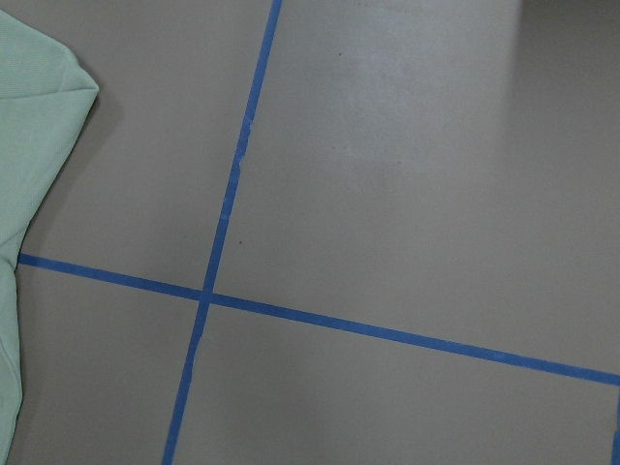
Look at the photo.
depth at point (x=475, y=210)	0.435 meters
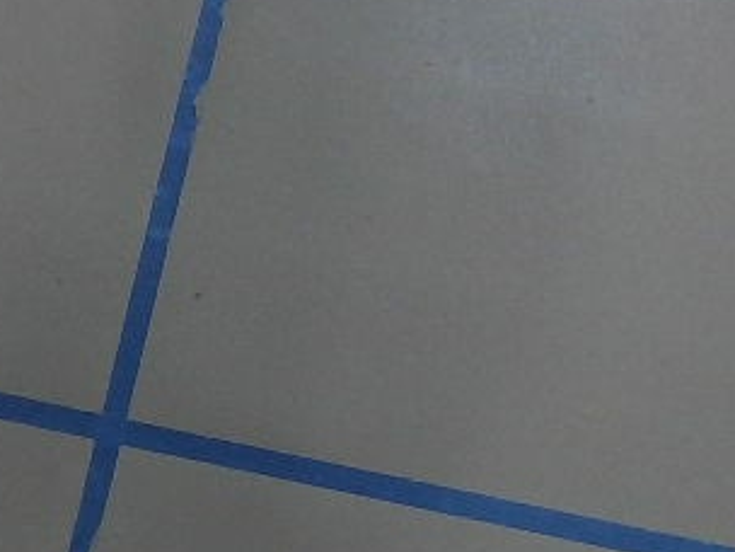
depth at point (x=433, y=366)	0.432 meters
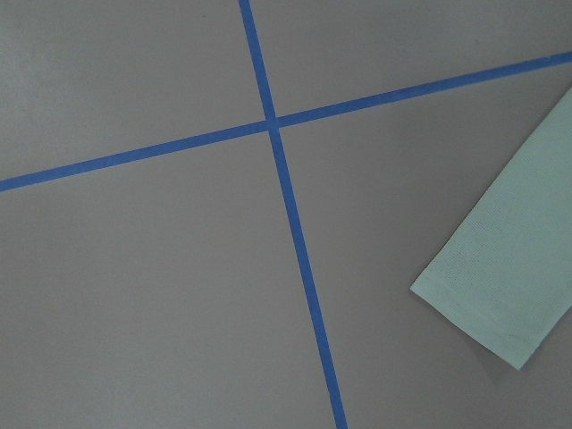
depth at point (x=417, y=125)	0.388 meters
